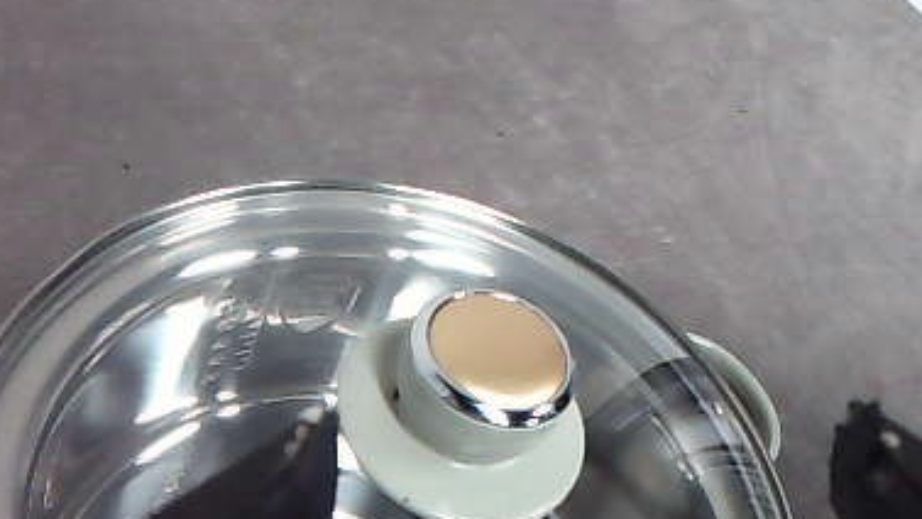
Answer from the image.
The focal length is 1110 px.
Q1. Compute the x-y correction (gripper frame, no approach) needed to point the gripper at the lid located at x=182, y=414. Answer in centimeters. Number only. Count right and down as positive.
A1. (-12.6, 10.4)

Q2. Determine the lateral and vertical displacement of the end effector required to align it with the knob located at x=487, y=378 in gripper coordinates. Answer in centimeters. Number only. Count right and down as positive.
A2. (-2.7, 6.3)

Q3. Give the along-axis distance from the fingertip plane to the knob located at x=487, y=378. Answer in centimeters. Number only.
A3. 14.0

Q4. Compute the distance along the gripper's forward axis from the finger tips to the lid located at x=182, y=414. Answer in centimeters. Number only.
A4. 19.2

